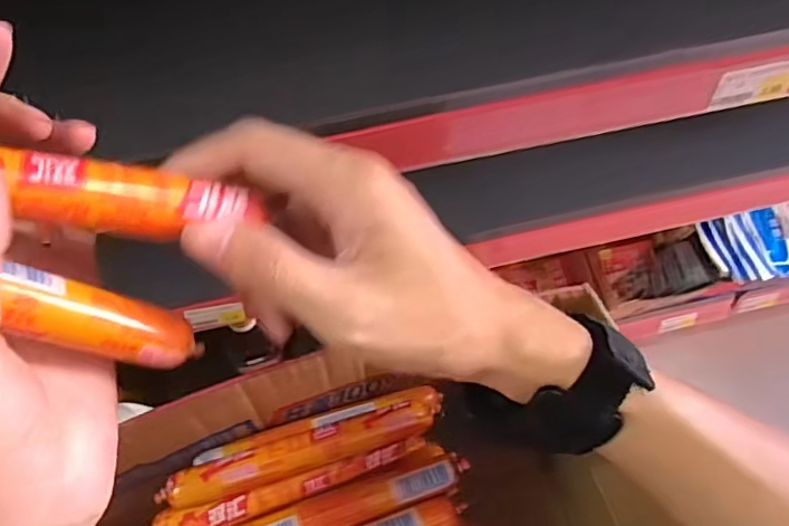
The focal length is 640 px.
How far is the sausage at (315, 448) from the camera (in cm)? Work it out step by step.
Endpoints: (156, 495), (437, 403)
True size: about 17.0 cm
Size in the image = sqrt((437 - 156)^2 + (495 - 403)^2) = 296 px
Depth = focal length * true size / size in the image = 640 * 17.0 / 296 = 36.8 cm
